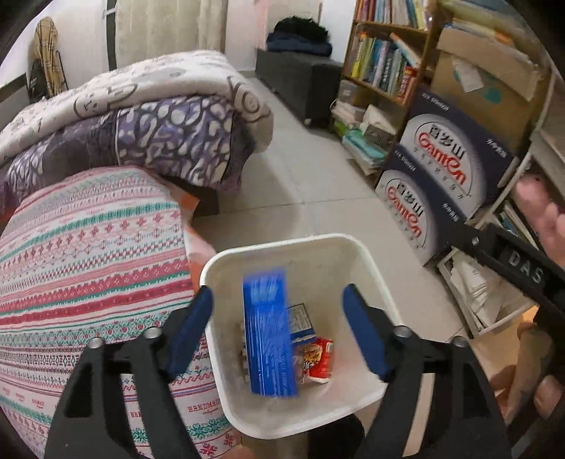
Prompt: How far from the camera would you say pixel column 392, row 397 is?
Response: 0.042 m

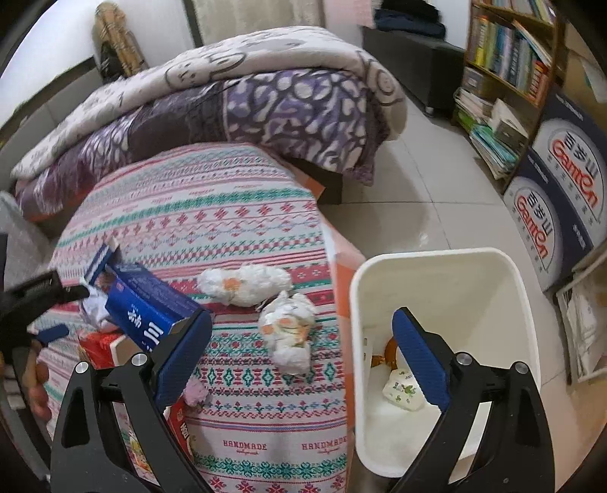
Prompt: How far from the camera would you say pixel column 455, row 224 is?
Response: 0.566 m

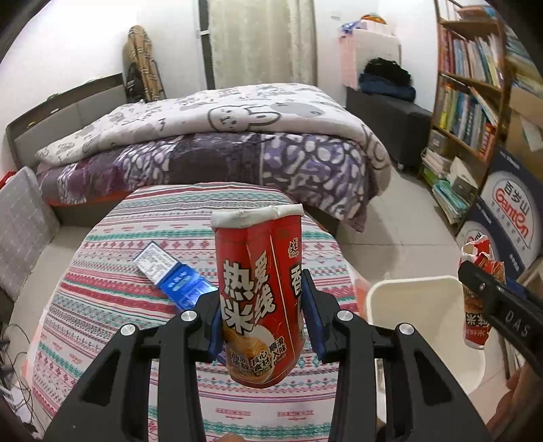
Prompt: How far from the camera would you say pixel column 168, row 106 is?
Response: 1.235 m

